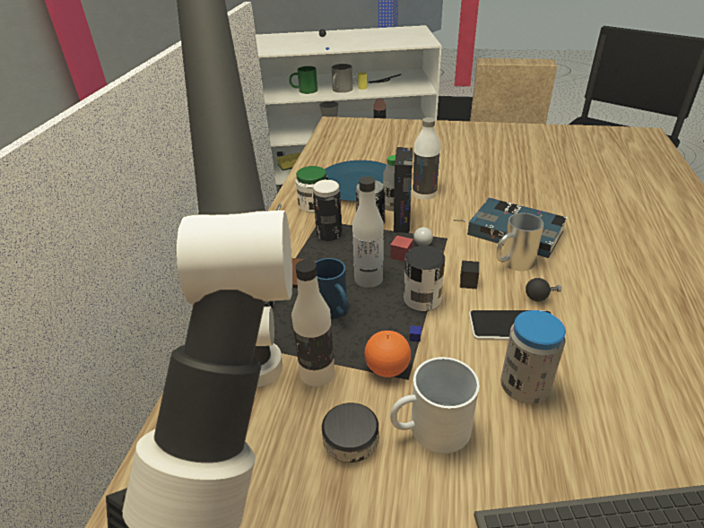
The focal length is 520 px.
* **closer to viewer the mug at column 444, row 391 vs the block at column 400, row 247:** the mug
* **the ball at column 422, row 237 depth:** 114.8 centimetres
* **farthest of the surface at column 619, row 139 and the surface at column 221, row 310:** the surface at column 619, row 139
